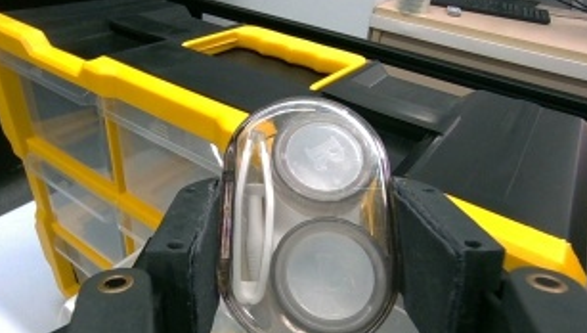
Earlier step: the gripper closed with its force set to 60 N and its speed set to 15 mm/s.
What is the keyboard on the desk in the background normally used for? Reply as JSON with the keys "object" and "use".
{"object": "keyboard", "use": "typing text and commands into a computer"}
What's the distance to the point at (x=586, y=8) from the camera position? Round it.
1.49 m
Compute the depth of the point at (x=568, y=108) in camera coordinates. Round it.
0.91 m
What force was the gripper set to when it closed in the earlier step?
The gripper force was set to 60 N.
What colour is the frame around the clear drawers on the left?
The frame around the clear drawers is yellow.
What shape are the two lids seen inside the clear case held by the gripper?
The two lids are round.
